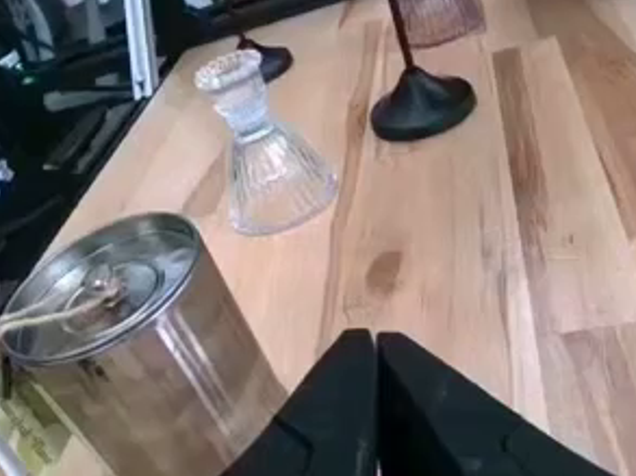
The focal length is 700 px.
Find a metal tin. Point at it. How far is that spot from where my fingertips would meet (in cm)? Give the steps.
Where the fingertips would meet: pixel (388, 358), depth ≈ 10.9 cm
Metal tin: pixel (142, 355), depth ≈ 21.9 cm
Ahead = object depth - fingertip depth = 21.9 - 10.9 = 11.0 cm
Right of the fingertips ≈ -6.6 cm
Down from the fingertips ≈ 1.8 cm
Straight-line distance = √(ahead² + right² + down²) = √(11.0² + (-6.6)² + 1.8²) = 13.0 cm
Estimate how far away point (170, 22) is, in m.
0.744
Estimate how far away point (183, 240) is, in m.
0.240
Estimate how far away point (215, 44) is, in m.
0.732
